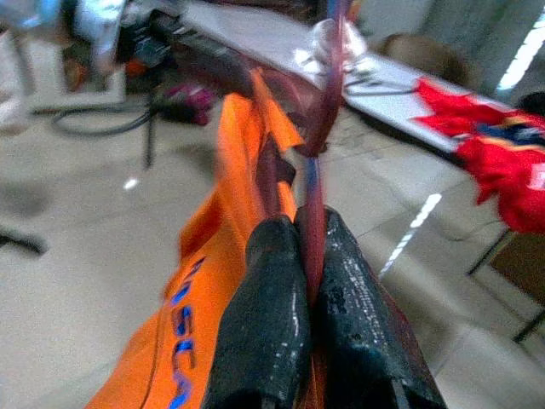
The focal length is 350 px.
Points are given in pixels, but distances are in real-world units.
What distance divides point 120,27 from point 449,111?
0.79 meters

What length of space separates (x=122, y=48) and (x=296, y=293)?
0.26m

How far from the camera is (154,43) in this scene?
26.8 centimetres

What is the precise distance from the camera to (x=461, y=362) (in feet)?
3.35

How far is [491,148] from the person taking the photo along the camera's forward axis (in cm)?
60.6

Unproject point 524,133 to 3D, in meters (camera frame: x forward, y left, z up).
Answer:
(0.660, -0.497, 0.133)

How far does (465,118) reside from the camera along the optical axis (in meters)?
0.79

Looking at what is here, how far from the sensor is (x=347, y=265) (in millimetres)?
67

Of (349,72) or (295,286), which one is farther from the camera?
(349,72)

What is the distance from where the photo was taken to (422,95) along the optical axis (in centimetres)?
90.2

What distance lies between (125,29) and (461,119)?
2.444 feet

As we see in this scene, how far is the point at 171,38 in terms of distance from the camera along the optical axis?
0.883 feet

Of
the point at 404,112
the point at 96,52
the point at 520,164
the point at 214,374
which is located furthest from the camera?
the point at 404,112

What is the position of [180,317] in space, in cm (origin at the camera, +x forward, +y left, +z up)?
(22.4, 5.8, -7.5)

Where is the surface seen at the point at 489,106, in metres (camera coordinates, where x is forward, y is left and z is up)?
(0.778, -0.504, 0.219)

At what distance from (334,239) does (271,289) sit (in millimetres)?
19

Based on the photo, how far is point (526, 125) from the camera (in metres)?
0.68

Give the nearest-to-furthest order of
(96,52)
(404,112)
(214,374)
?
(214,374)
(96,52)
(404,112)

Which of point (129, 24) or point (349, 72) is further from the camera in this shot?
point (349, 72)

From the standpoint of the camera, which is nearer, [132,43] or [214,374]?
[214,374]

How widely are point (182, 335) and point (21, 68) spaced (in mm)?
890

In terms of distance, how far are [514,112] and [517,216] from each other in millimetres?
300

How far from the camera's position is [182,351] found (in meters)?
0.22
